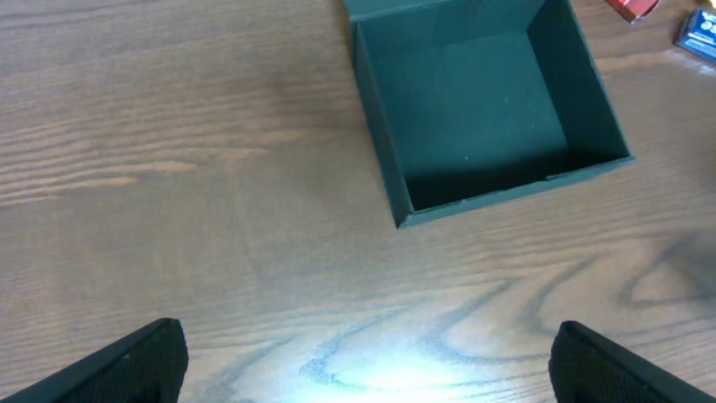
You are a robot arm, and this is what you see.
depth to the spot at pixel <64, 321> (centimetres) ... 38
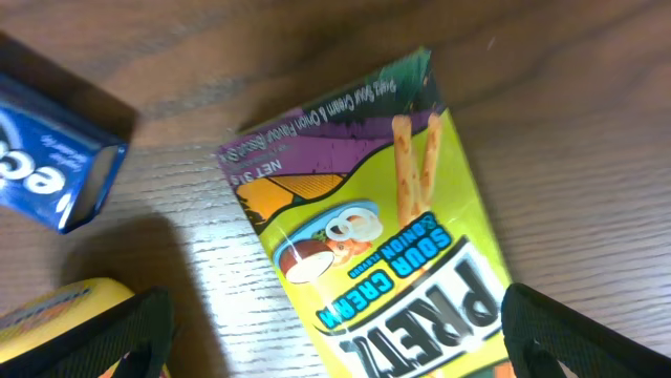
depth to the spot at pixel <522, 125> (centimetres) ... 14
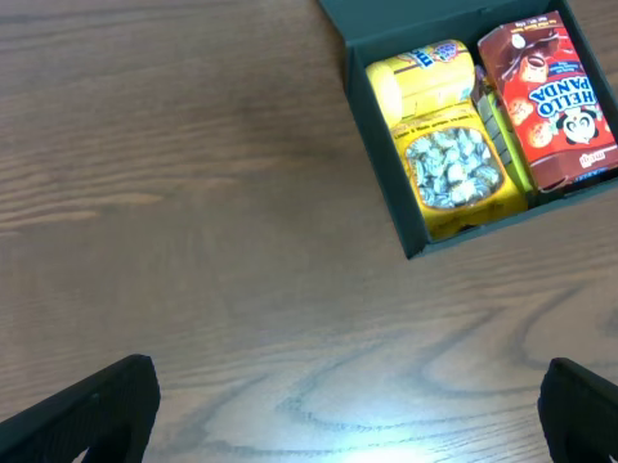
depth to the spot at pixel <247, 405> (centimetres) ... 37
